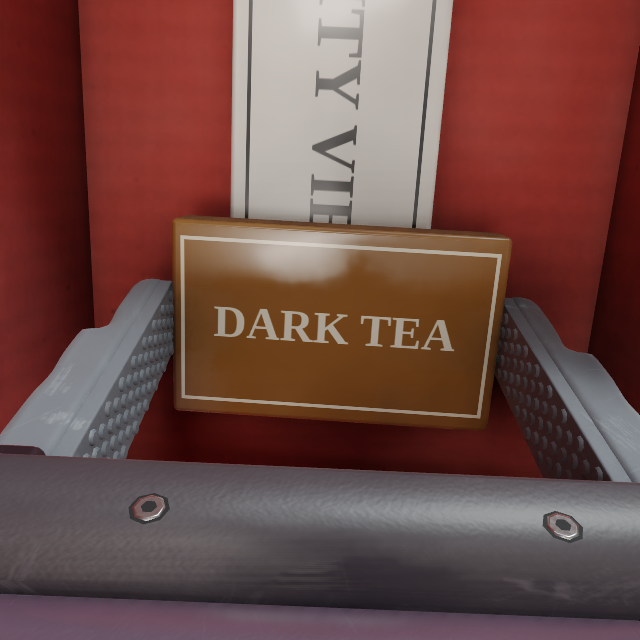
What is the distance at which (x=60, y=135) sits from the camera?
157 millimetres

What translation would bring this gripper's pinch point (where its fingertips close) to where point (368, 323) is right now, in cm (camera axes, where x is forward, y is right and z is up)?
(-0.9, 0.9, -0.1)

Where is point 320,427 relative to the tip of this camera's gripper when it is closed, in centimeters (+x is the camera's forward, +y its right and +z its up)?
(2.4, -0.4, -3.5)

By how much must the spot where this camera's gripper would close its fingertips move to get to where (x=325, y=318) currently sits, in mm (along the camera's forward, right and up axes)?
(-8, -3, 0)

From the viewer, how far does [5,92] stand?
0.13m

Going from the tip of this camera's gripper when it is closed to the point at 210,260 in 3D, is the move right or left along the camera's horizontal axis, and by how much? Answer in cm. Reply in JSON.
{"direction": "left", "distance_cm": 3.4}

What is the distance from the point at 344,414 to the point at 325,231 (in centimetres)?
5.2

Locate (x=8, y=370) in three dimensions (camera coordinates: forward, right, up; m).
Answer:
(0.143, -0.078, -0.013)

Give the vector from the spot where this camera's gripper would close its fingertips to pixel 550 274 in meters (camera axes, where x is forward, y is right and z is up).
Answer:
(0.008, 0.065, 0.014)

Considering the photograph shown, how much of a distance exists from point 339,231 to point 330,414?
5.2cm

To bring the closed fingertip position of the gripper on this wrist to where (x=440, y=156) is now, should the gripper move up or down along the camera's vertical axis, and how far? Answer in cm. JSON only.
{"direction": "up", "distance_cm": 4.7}

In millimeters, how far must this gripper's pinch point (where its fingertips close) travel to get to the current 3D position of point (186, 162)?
64

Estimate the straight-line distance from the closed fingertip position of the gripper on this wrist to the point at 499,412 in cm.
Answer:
6.4

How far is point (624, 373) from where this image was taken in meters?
0.16

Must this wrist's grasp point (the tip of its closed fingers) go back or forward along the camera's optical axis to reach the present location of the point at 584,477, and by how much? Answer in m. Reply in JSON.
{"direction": "back", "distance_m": 0.058}

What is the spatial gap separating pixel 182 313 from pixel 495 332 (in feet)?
0.28

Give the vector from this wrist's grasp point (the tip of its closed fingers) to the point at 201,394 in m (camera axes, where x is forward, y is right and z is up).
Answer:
(-0.001, -0.038, -0.021)

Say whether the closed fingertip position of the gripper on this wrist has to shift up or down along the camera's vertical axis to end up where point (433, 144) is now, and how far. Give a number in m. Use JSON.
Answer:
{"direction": "up", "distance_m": 0.048}

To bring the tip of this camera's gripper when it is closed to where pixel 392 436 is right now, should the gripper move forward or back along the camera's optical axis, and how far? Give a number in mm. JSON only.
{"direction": "forward", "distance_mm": 24}

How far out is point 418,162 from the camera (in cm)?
15.9
